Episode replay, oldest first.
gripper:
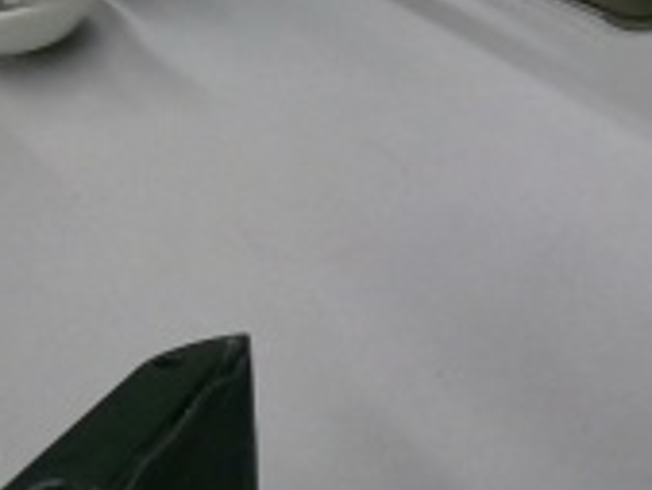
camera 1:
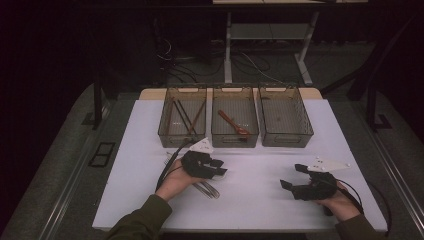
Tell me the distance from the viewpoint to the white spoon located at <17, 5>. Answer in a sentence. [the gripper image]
Seen from the camera, the white spoon located at <17, 5> lies at a depth of 25.1cm.

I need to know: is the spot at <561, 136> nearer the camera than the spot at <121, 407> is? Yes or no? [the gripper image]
no

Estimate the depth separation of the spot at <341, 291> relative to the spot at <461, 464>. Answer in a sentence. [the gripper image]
The offset in depth of the spot at <341, 291> relative to the spot at <461, 464> is 3.3cm.

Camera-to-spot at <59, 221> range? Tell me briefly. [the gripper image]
Measured from the camera, the spot at <59, 221> is 20.7cm away.

